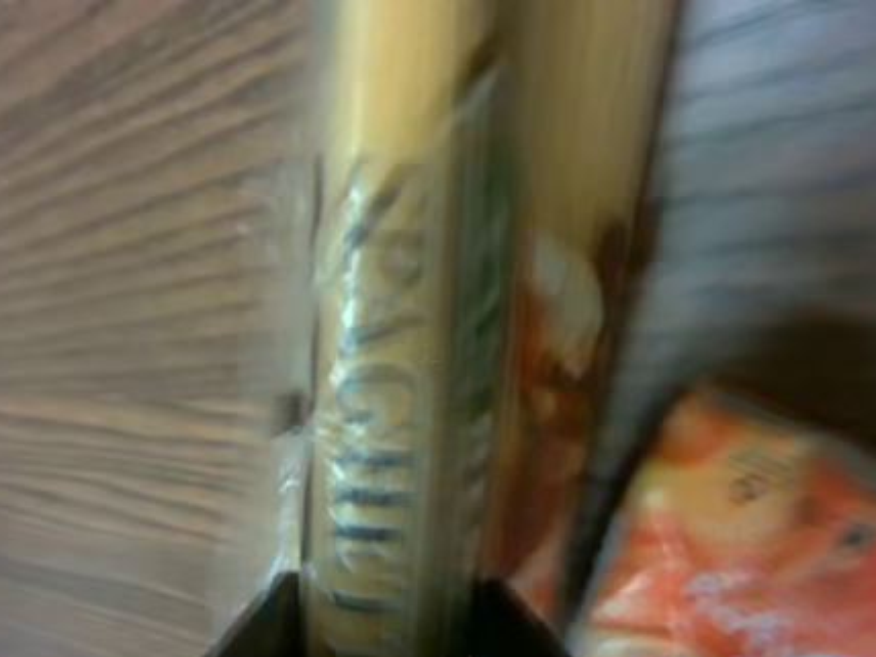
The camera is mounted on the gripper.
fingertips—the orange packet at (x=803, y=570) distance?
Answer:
7.0 centimetres
